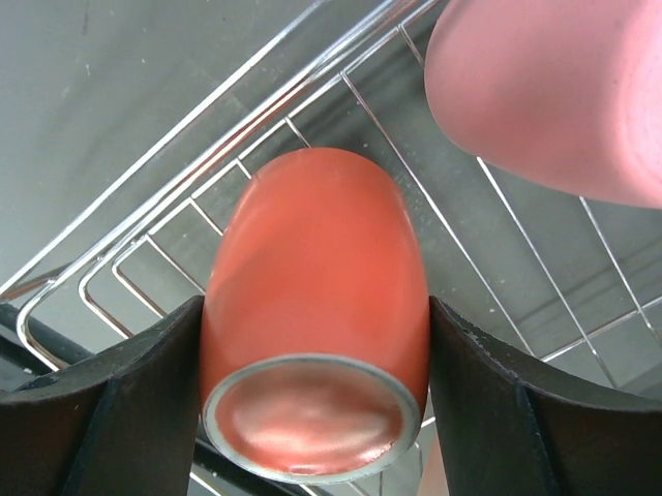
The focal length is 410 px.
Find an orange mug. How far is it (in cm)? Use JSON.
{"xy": [316, 338], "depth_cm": 9.6}
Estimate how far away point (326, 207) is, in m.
0.127
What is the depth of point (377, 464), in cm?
11.6
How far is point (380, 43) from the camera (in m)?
0.187
